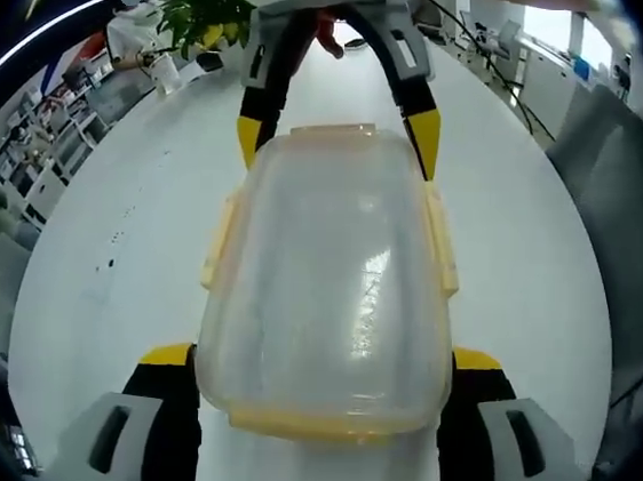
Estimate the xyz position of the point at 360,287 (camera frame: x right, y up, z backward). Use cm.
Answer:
(1.5, -1.8, -9.3)

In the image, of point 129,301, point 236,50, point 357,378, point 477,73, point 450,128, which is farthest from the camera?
point 477,73

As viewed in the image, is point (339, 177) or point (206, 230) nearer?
point (339, 177)

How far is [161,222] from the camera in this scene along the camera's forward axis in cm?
24.3

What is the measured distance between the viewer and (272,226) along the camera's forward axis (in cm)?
11.2

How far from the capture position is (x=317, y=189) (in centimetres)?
12.1

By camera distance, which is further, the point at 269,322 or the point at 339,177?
the point at 339,177

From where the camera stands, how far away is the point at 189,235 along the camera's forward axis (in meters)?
0.224

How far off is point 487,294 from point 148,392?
210 mm

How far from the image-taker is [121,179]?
0.331 m

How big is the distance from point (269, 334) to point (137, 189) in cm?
36.2

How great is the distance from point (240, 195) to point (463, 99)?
0.400 m

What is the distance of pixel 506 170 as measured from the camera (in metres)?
0.214

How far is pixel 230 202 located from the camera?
0.131 metres

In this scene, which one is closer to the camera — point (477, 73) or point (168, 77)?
point (168, 77)

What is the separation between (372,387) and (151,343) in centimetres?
20.0

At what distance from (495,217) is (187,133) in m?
0.476

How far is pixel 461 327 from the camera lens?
0.144 meters

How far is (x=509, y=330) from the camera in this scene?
133mm

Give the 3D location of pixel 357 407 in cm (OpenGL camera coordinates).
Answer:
(1.2, -5.8, -6.9)

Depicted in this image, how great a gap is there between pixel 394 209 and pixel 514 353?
0.148 metres

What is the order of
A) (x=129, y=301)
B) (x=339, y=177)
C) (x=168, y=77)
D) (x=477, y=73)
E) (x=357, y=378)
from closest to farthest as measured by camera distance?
1. (x=357, y=378)
2. (x=339, y=177)
3. (x=129, y=301)
4. (x=168, y=77)
5. (x=477, y=73)

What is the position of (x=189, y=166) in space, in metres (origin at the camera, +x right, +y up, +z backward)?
(-0.186, 0.104, -0.293)
